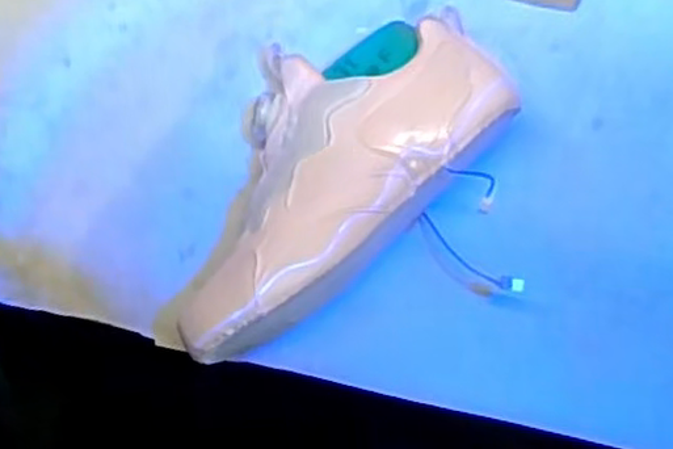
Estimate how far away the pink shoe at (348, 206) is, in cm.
43.9
